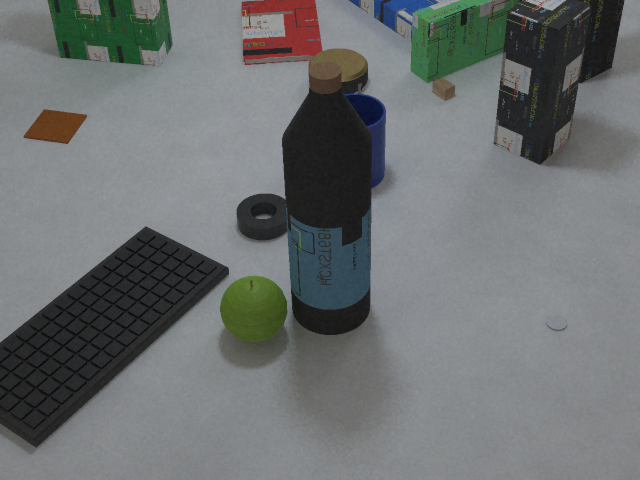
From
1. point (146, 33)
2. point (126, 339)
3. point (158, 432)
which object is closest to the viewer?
point (158, 432)

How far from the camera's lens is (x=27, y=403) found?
105.7 centimetres

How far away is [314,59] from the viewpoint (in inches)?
58.52

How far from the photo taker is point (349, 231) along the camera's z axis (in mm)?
1041

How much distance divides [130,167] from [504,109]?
49.3 centimetres

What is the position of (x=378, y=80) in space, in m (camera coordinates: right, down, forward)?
(0.085, -0.231, 1.505)

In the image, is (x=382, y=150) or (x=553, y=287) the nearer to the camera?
(x=553, y=287)

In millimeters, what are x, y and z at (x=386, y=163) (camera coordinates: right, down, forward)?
(87, -100, 1360)

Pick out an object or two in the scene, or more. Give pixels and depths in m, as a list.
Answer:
- tile (55, 126): 1.434 m

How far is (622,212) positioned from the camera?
50.20 inches

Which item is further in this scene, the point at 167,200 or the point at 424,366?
the point at 167,200

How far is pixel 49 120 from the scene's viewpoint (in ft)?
4.74

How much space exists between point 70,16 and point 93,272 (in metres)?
0.50

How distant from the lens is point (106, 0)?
4.882ft

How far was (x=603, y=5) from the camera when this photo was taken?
1.42 m

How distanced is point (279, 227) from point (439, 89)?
362 millimetres

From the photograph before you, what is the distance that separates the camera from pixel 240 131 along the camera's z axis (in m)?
1.42

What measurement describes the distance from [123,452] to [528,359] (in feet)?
1.41
